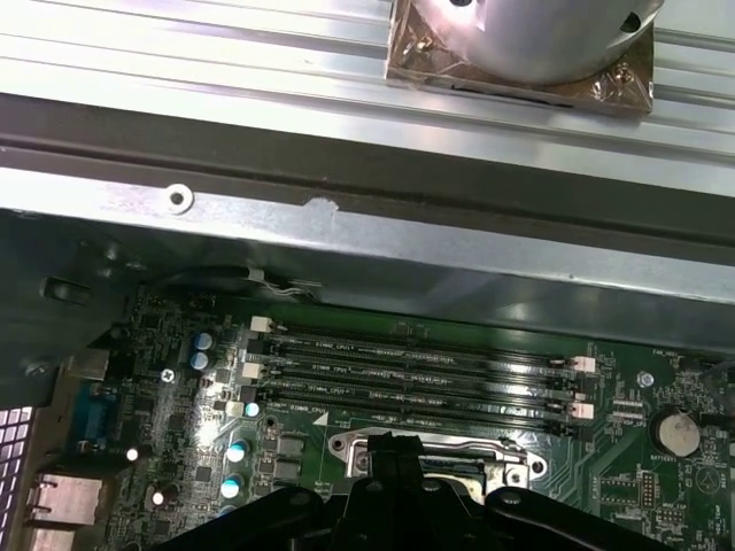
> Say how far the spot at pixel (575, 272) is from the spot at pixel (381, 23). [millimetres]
Somewhere around 259 millimeters.
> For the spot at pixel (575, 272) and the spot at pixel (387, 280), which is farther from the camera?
The spot at pixel (387, 280) is the more distant one.
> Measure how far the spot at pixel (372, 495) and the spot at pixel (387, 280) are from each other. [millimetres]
About 77 millimeters.
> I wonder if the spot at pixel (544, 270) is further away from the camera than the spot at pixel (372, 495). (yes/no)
No
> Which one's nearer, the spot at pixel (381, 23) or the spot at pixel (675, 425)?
The spot at pixel (675, 425) is nearer.
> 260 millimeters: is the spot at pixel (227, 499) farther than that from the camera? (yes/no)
No
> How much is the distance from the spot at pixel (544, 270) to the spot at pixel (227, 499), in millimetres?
That's roughly 189 millimeters.
